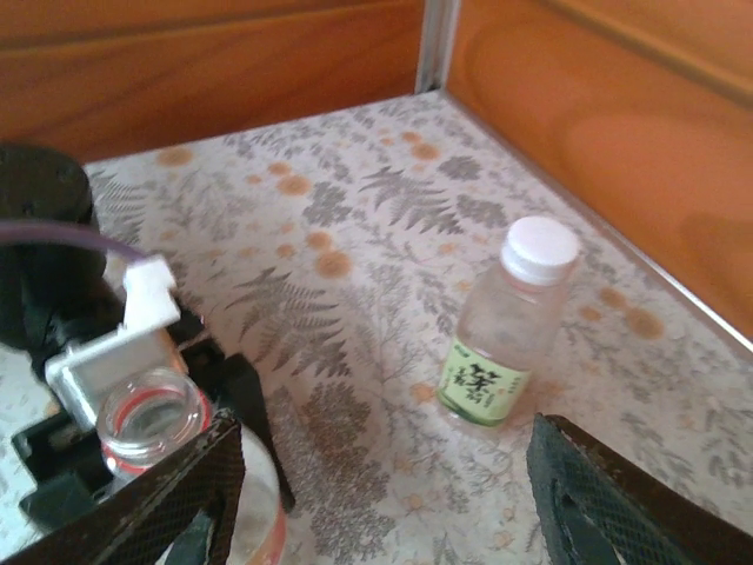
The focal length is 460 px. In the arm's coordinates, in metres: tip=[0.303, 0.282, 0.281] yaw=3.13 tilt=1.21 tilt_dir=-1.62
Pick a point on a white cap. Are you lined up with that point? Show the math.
White cap: at (539, 251)
Where the gripper would land, going straight down: below the image
Error right in the image ≈ 0.088 m
Error up in the image ≈ 0.136 m
Image right, in the arm's axes = (cos(yaw), sin(yaw)) = (cos(3.13), sin(3.13)) = (-1.000, 0.012)
Image up, in the arm's axes = (-sin(yaw), cos(yaw)) = (-0.012, -1.000)
Move = error right × image right + error up × image up = 0.088 × (-1.000, 0.012) + 0.136 × (-0.012, -1.000) = (-0.090, -0.135) m
New position = tip + move = (0.303, 0.282) + (-0.090, -0.135) = (0.213, 0.147) m
Length of the move = √((-0.090)² + (-0.135)²) = 0.162 m
Lined up (within 0.02 m)? 0.162 ≥ 0.02, so no
